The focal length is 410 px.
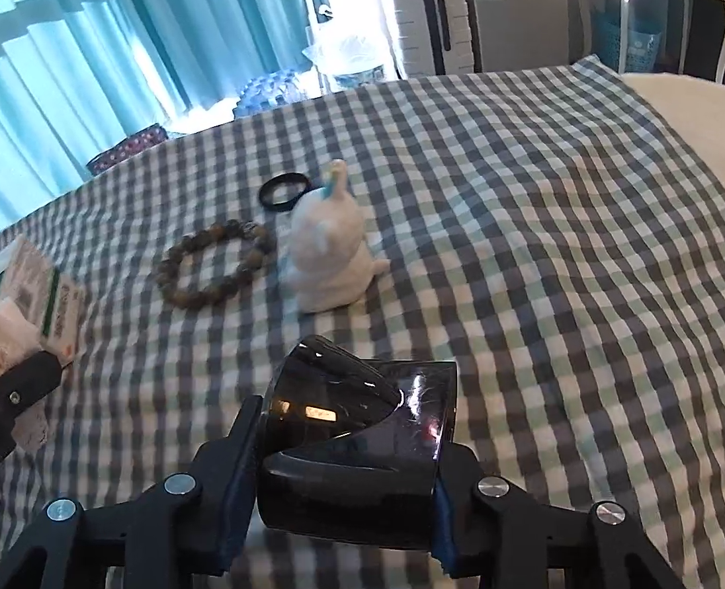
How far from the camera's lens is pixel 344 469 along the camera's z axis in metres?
0.090

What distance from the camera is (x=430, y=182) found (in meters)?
0.252

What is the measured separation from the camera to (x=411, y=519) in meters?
0.083

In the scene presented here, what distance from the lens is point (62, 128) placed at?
1.065 metres

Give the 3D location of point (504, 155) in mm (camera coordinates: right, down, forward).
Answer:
(94, -92, 248)

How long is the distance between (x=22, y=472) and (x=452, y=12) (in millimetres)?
1564

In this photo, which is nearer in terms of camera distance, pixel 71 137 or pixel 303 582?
pixel 303 582

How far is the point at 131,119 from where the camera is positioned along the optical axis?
4.831 ft

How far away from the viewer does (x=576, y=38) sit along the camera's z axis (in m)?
1.325

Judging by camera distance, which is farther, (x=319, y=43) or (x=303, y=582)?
(x=319, y=43)

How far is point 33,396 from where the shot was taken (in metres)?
0.118

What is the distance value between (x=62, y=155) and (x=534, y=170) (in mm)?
1435

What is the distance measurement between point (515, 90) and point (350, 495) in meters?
0.332

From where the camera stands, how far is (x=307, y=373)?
117mm

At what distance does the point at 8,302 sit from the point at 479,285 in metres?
0.223

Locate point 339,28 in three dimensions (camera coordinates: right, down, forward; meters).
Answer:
(-0.071, -1.016, 1.322)

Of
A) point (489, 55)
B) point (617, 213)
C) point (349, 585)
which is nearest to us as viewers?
point (349, 585)

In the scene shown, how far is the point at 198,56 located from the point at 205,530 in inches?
82.08

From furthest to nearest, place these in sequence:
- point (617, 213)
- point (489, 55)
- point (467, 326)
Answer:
point (489, 55) → point (617, 213) → point (467, 326)

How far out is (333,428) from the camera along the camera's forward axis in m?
0.105

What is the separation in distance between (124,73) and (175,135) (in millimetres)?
403

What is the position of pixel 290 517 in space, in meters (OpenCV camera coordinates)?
(-0.017, 0.055, 0.089)

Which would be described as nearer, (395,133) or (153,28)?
(395,133)
